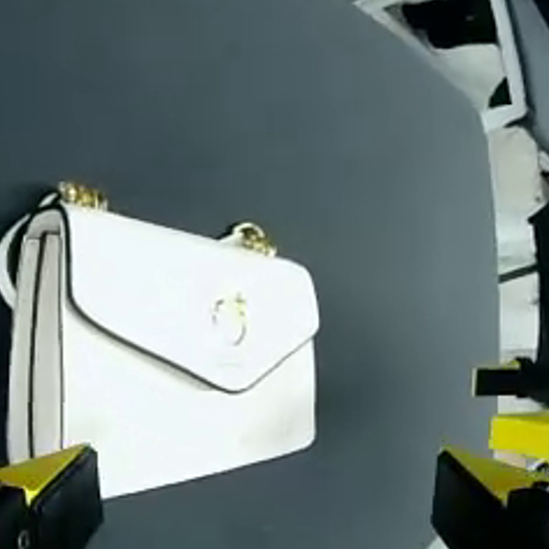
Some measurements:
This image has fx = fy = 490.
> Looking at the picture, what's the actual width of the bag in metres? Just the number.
0.13
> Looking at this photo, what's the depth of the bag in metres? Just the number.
0.22
